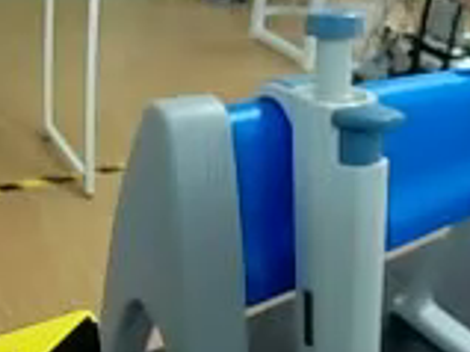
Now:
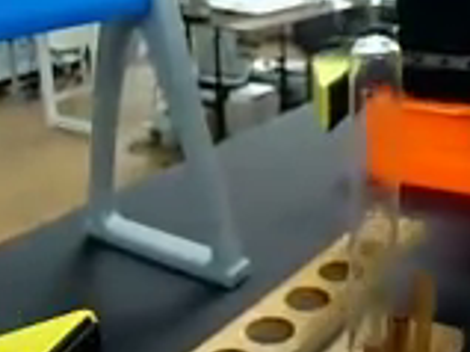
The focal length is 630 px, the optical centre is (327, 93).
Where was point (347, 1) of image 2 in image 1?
out of view
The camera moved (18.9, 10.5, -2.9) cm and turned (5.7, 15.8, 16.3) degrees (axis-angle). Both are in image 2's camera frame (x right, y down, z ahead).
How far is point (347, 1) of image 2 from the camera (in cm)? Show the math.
Same point in image 1: out of view, so can't triangulate
Depth ≈ 263.0 cm
